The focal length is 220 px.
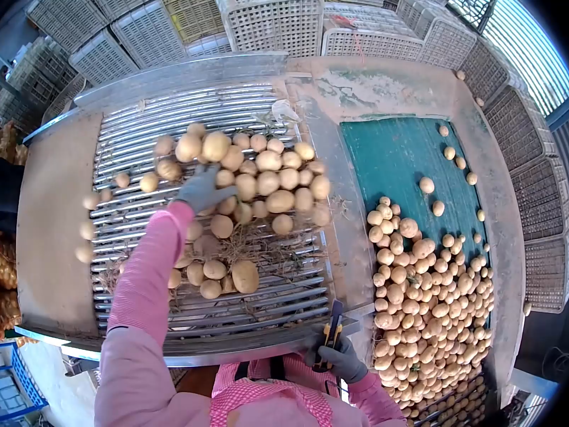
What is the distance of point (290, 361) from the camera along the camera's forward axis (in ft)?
1.519

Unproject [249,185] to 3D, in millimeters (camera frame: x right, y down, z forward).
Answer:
(-82, -65, 508)

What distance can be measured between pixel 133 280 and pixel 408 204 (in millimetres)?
856

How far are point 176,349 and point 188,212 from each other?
0.322 metres

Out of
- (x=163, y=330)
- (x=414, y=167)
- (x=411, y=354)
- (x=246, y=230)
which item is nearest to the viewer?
(x=163, y=330)

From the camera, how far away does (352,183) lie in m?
0.724

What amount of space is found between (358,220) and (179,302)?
57.9cm

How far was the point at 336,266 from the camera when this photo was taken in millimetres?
561

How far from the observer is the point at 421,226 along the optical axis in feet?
2.367

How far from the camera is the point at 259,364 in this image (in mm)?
436

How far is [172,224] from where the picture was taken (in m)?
0.347

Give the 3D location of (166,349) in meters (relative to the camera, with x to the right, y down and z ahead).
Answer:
(-0.265, 0.315, 0.381)

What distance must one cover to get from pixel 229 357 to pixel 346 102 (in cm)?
89.3

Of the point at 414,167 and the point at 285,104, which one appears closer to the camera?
the point at 285,104

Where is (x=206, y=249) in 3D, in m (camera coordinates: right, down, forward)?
(-0.173, 0.080, 0.464)

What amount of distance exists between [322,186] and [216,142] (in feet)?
0.900

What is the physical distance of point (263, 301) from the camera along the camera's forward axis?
1.630 feet

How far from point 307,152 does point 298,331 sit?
44.9cm

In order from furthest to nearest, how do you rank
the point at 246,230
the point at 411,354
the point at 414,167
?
the point at 414,167
the point at 411,354
the point at 246,230

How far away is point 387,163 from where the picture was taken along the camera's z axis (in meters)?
0.778

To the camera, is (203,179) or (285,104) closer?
(203,179)

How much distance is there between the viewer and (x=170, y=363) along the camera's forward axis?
12.43 inches

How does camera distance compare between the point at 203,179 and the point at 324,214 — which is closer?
the point at 203,179
